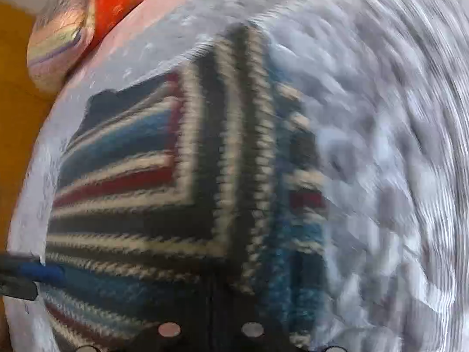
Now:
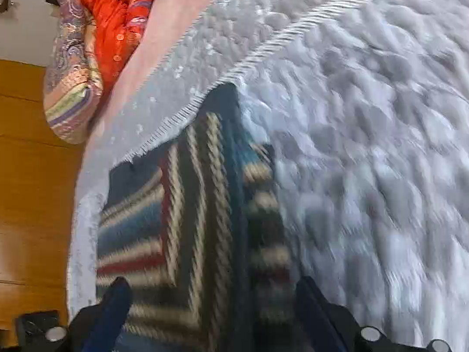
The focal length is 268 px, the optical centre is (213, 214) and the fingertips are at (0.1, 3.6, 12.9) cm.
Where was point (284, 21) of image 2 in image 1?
out of view
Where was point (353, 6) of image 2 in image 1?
out of view
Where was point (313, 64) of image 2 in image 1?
[345, 21]
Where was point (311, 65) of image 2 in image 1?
[343, 22]
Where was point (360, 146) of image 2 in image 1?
[392, 88]
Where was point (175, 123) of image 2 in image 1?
[177, 62]
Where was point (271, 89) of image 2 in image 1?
[296, 37]
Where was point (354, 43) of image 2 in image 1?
[389, 12]
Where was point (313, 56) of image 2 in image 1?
[346, 16]
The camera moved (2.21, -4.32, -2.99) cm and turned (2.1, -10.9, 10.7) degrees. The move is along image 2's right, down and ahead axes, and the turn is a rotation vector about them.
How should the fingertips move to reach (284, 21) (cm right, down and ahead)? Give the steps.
In image 1: out of view, so can't triangulate
Estimated depth: about 16.8 cm
Right of the camera: about 5.7 cm
Down from the camera: about -15.5 cm
From the fingertips = (right, down, depth) - fingertips = (5.7, -15.5, 16.8) - (0.1, 3.6, 12.9) = (5.6, -19.1, 3.9) cm
Between the fingers? no
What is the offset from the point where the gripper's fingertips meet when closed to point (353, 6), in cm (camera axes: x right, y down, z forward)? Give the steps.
In image 1: out of view, so can't triangulate
Estimated depth: about 11.6 cm
Right of the camera: about 9.1 cm
Down from the camera: about -13.5 cm
From the fingertips = (right, down, depth) - fingertips = (9.1, -13.5, 11.6) - (0.1, 3.6, 12.9) = (9.0, -17.1, -1.3) cm
Between the fingers? no
